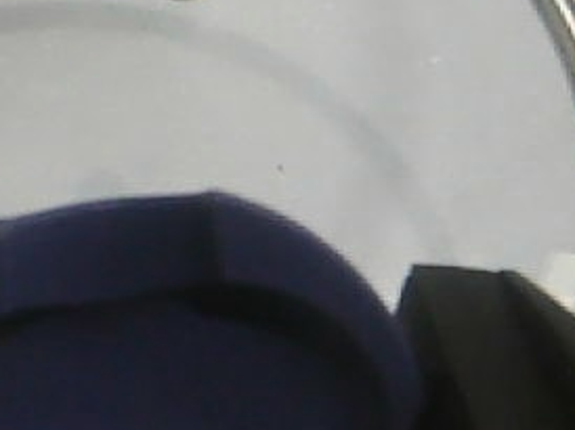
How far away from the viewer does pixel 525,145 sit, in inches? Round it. 9 in
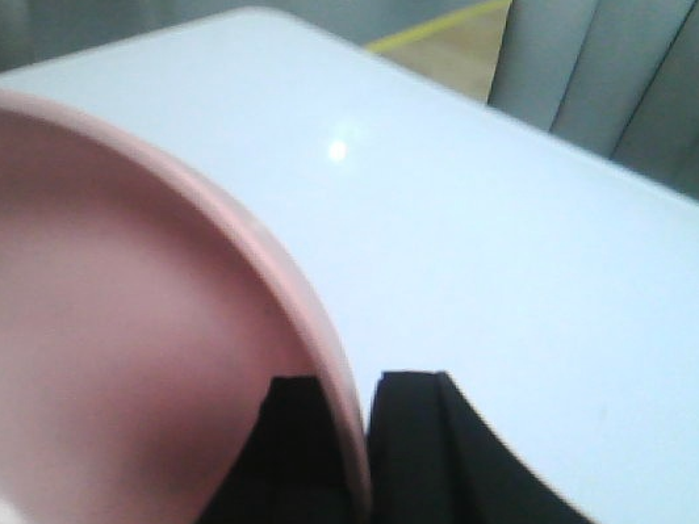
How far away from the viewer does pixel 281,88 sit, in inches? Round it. 27 in
